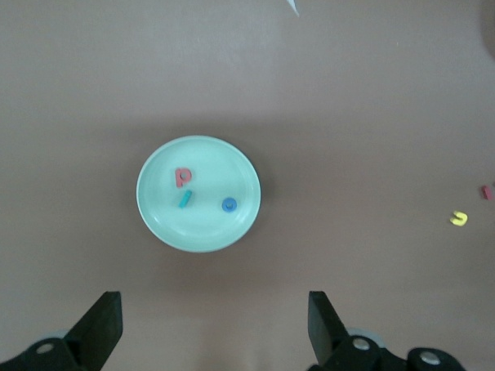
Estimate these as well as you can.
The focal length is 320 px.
(1) Horizontally speaking, is the green plate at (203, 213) right of the tool tip?
Solution: no
(2) What is the remaining forward travel for the fingers to reach the green plate?
Solution: around 374 mm
